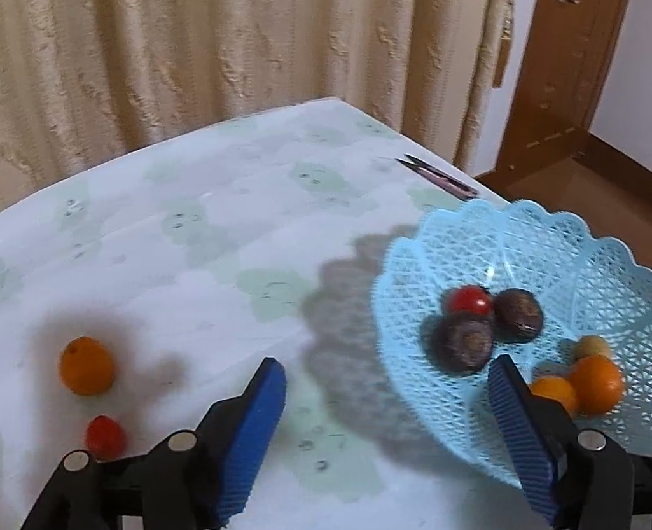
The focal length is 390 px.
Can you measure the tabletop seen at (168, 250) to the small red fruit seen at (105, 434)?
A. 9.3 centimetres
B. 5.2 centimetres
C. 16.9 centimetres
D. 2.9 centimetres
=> C
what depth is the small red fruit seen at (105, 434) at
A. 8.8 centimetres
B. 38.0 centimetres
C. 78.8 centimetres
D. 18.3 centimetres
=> D
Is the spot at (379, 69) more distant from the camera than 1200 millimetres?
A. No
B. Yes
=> A
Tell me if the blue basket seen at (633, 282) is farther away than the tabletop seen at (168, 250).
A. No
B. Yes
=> A
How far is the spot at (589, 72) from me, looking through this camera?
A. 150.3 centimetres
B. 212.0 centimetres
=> A
